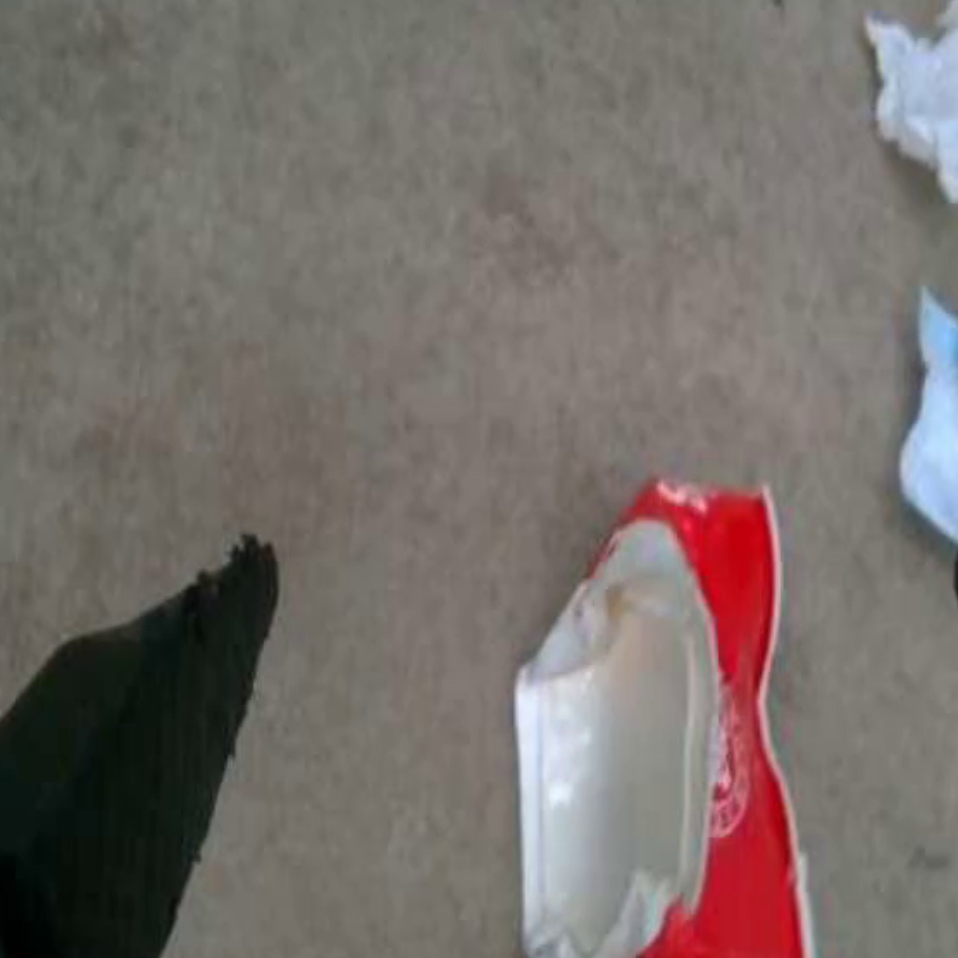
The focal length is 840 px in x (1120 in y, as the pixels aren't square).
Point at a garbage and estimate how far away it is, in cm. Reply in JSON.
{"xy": [665, 870], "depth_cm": 23.0}
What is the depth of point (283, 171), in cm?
27.4
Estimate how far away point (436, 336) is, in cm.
28.4
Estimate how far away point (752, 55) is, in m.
0.380
